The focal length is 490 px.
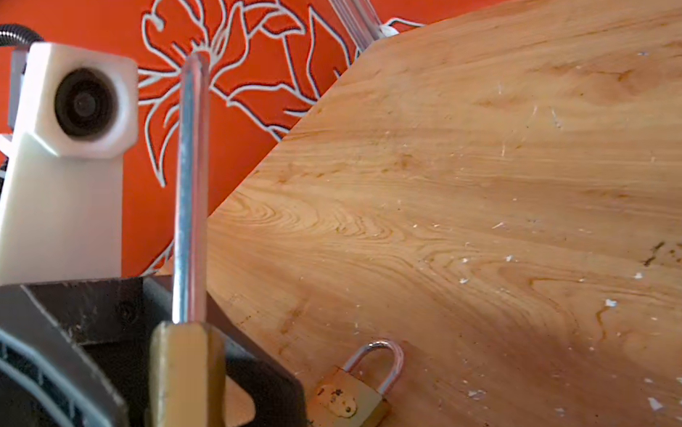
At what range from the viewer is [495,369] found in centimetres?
29.3

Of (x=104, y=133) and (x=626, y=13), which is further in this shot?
(x=626, y=13)

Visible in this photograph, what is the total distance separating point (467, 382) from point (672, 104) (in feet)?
0.692

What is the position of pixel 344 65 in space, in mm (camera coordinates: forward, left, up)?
(862, 6, 228)

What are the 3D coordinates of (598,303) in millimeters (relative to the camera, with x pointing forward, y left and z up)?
(296, -121, -43)

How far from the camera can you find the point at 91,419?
0.264ft

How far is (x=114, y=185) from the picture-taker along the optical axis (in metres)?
0.155

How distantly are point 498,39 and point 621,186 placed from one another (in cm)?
27.7

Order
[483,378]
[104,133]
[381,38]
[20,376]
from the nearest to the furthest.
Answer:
[20,376] → [104,133] → [483,378] → [381,38]

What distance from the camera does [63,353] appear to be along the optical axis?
0.093 meters

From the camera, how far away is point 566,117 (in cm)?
42.7

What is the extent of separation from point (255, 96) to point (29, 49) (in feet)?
2.143

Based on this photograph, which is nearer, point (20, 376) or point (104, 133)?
point (20, 376)

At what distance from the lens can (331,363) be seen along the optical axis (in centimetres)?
35.4

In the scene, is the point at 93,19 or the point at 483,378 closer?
the point at 483,378

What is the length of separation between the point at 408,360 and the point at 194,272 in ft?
0.831

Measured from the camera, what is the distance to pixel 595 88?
43.5cm

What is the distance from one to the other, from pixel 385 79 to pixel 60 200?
579 millimetres

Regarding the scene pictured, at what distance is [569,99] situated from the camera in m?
0.441

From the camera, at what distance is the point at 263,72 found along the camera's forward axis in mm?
778

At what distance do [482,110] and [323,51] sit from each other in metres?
0.402

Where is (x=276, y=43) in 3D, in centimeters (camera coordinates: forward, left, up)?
(78.6, 10.6, 24.9)

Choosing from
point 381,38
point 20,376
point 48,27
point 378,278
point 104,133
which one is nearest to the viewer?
point 20,376
